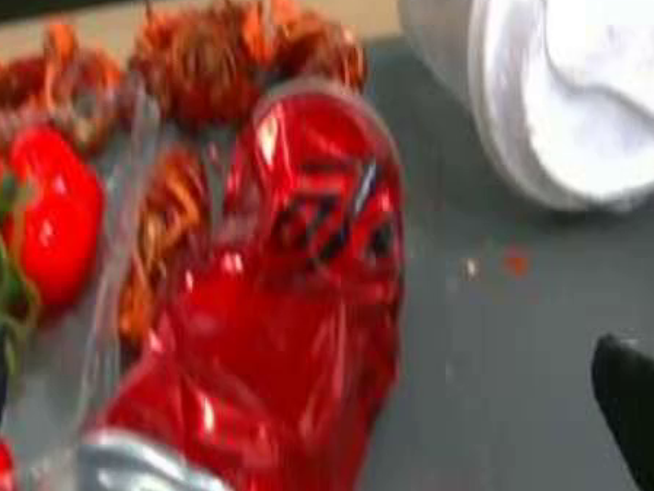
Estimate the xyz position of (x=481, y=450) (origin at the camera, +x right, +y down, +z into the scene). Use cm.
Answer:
(3.9, 4.0, 18.1)

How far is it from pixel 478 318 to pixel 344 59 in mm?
147

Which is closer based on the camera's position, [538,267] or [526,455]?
[526,455]

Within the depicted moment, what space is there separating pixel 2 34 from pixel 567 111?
0.452 m

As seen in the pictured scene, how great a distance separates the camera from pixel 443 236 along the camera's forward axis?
0.257 meters

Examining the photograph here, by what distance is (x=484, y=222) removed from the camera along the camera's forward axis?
0.860 ft

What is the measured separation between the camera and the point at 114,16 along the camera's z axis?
531mm

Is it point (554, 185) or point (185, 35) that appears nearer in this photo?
point (554, 185)

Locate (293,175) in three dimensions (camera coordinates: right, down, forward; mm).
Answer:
(-9, -13, 188)

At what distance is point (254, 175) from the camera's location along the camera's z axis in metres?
0.194

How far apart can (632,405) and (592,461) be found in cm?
6.5

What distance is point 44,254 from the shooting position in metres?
0.226

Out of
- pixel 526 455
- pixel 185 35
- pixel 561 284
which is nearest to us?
pixel 526 455

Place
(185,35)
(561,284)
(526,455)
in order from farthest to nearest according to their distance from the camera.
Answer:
1. (185,35)
2. (561,284)
3. (526,455)

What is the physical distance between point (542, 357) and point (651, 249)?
0.056 metres

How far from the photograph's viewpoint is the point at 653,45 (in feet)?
0.755

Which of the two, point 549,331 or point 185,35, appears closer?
point 549,331

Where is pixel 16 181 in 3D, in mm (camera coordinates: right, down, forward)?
(-105, -16, 229)

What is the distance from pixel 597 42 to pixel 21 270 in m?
0.189

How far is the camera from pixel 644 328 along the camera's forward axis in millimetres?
208

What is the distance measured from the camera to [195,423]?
11.6 cm

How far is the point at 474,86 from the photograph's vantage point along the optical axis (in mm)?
235

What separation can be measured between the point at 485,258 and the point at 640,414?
13.2 centimetres
